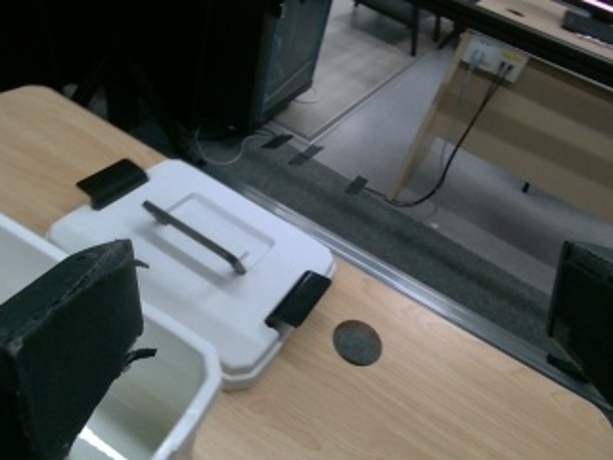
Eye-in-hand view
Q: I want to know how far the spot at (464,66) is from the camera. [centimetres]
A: 125.7
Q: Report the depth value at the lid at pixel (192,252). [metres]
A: 0.394
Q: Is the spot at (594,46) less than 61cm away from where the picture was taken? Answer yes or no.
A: no
